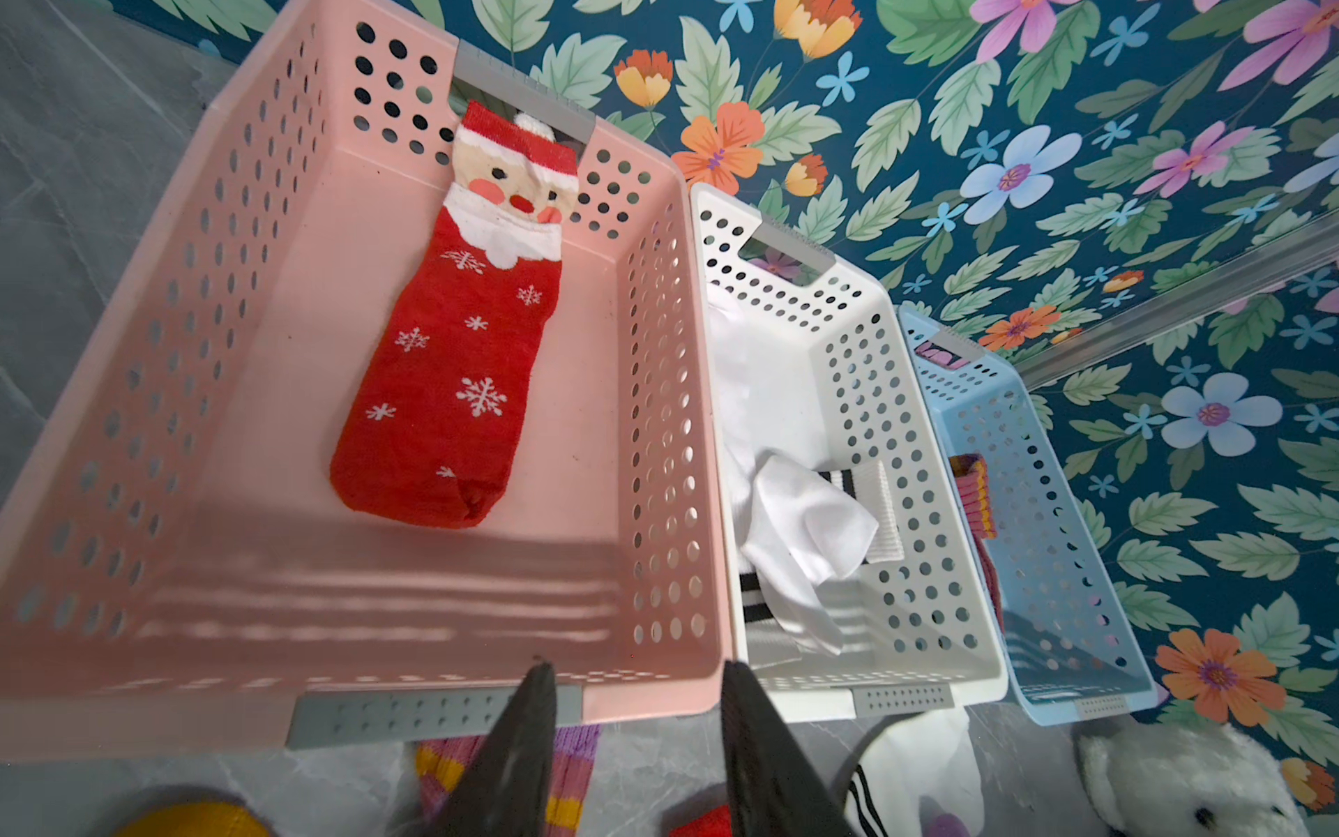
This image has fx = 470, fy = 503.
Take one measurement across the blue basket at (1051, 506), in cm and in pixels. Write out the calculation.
True span ~ 30.7 cm
Edge pixels: (982, 357), (1091, 718)
Span in the image = sqrt((1091 - 982)**2 + (718 - 357)**2) = 377 px
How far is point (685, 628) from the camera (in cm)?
20.7
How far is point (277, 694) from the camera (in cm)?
11.8
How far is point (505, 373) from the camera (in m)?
0.26
